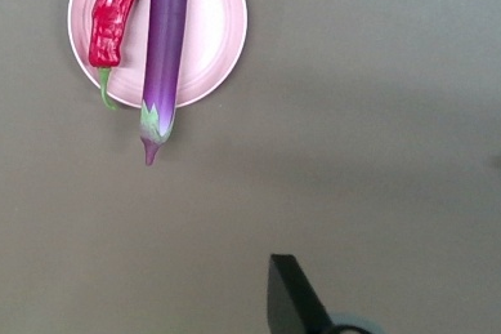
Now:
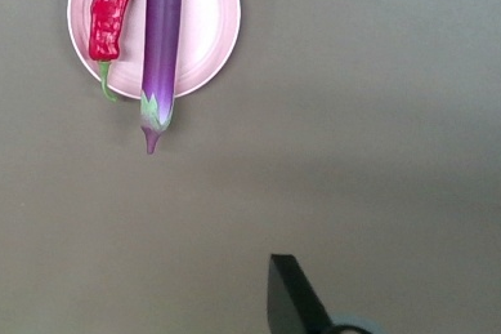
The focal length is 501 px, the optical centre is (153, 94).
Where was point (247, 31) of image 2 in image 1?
[253, 41]
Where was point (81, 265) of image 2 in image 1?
[74, 272]
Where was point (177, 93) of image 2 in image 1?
[178, 103]
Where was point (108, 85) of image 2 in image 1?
[108, 93]
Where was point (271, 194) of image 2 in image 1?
[270, 207]
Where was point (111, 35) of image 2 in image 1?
[112, 41]
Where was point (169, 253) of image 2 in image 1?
[164, 264]
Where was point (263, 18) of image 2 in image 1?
[270, 28]
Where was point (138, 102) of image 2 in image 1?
[138, 111]
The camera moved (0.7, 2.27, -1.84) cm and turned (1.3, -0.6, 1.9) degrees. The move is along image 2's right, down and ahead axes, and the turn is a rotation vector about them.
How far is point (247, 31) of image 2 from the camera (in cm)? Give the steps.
In image 1: (253, 41)
Lens distortion: small
Without the rotation = (253, 41) rotated by (-1.3, 0.6, -1.9) degrees = (257, 49)
Parallax in y = 49 − 31 = 18 px
Pixels from centre = 49 − 94 = -45 px
Depth = (focal length × move down − pixels from centre × move ahead) ÷ parallax = (501 × 2.27 − (-45) × (-1.84)) ÷ 18 = (1137.27 − 82.8) ÷ 18 = 1054.47 ÷ 18 = 58.6 cm
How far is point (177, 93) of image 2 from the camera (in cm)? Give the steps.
In image 1: (178, 103)
Lens distortion: small
Without the rotation = (178, 103) rotated by (-1.3, 0.6, -1.9) degrees = (184, 113)
Parallax in y = 113 − 93 = 20 px
Pixels from centre = 113 − 94 = 19 px
Depth = (focal length × move down − pixels from centre × move ahead) ÷ parallax = (501 × 2.27 − 19 × (-1.84)) ÷ 20 = (1137.27 − (-34.96)) ÷ 20 = 1172.23 ÷ 20 = 58.6 cm
